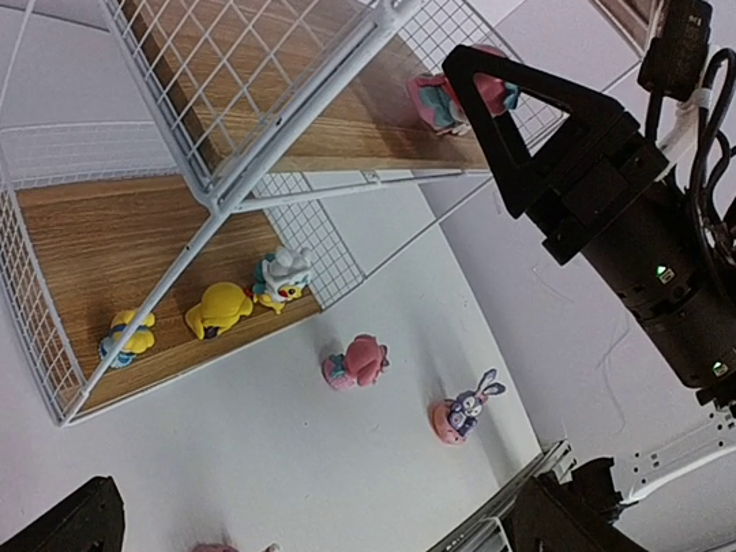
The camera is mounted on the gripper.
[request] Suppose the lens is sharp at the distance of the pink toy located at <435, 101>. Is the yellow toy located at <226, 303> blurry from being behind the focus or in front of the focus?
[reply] behind the focus
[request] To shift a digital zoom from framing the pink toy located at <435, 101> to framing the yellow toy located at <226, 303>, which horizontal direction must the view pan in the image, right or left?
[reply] left
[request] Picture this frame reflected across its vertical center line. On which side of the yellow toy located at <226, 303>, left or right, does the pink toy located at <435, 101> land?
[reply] left
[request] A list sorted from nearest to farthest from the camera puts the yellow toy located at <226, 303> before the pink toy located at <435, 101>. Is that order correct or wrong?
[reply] wrong
